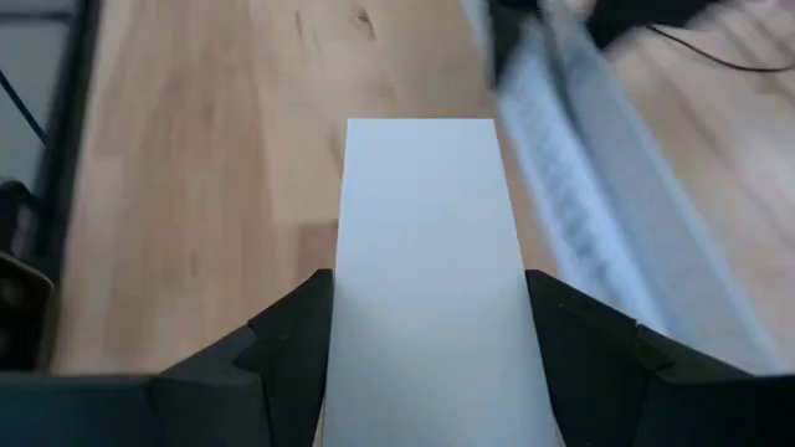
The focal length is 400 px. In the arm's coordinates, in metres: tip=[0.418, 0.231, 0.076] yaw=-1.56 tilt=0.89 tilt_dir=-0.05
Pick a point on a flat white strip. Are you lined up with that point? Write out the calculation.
Flat white strip: pixel (422, 248)
Where the gripper would land if lowered straight down: (435, 292)
Gap right in the picture ≈ -0.005 m
Gap up in the picture ≈ 0.007 m
Picture right, in the arm's axes = (cos(yaw), sin(yaw)) = (cos(-1.56), sin(-1.56)) = (0.011, -1.000)
Picture up, in the arm's axes = (-sin(yaw), cos(yaw)) = (1.000, 0.011)
Move = gap right · picture right + gap up · picture up = -0.005 · (0.011, -1.000) + 0.007 · (1.000, 0.011) = (0.007, 0.005) m
Target = tip + move = (0.418, 0.231) + (0.007, 0.005) = (0.425, 0.236) m
Length of the move = √(0.007² + 0.005²) = 0.009 m
Lined up (within 0.02 m)? 0.009 < 0.02, so yes
